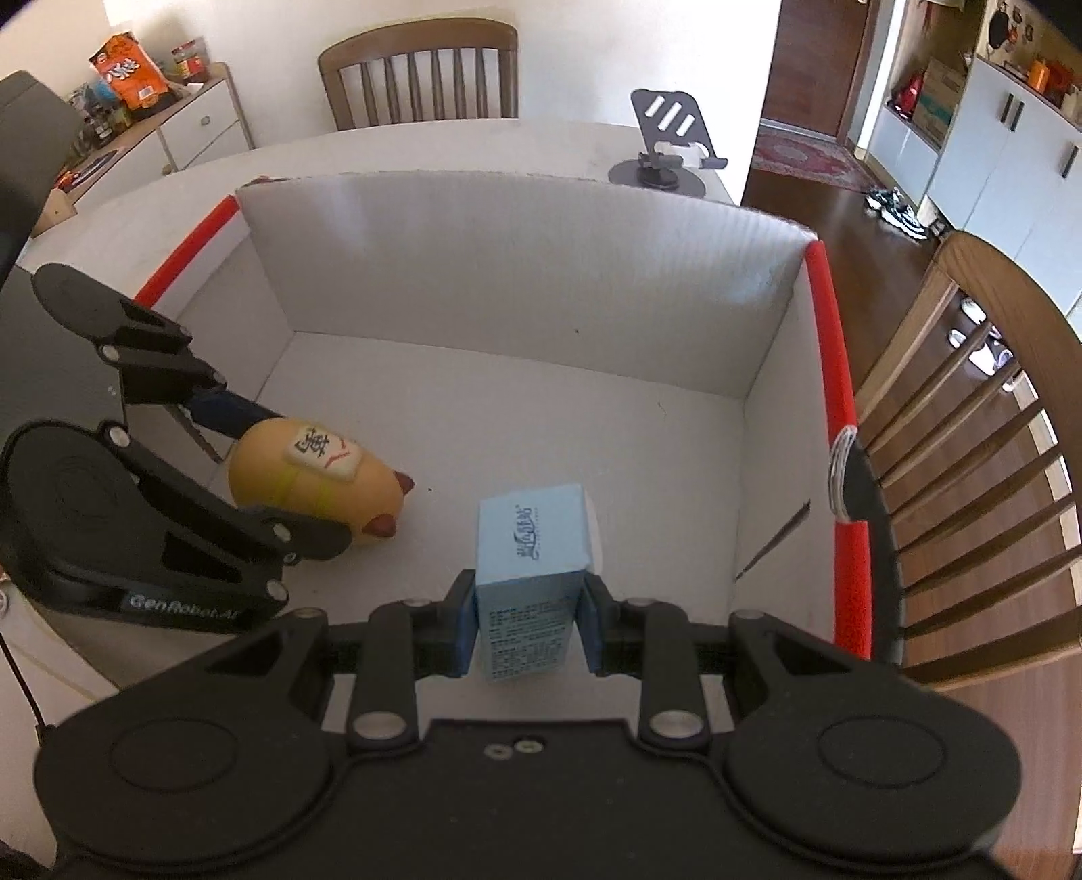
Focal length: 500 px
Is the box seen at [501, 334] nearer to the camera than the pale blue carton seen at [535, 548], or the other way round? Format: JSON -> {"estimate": "pale blue carton"}
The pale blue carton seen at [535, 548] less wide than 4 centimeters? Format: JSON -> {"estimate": true}
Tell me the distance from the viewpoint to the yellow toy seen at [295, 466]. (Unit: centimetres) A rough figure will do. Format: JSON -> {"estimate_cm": 18}
